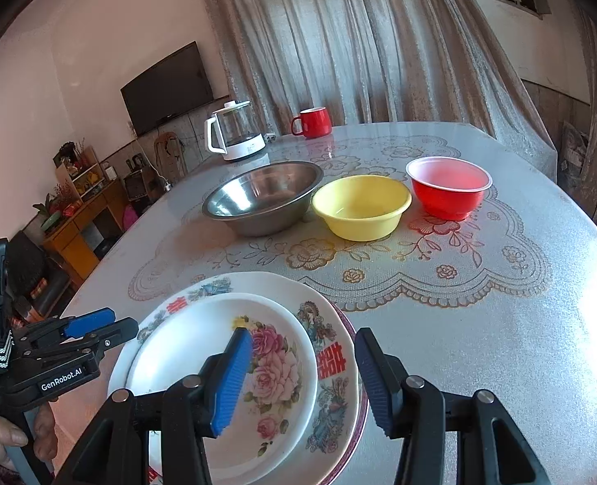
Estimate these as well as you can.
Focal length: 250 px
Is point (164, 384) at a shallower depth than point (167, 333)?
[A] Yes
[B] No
A
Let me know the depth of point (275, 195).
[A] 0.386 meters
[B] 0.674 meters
A
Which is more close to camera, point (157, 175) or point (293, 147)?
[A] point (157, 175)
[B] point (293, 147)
B
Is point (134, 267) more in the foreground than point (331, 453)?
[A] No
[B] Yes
A
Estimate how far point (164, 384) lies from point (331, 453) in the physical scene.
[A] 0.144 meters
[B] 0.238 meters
A
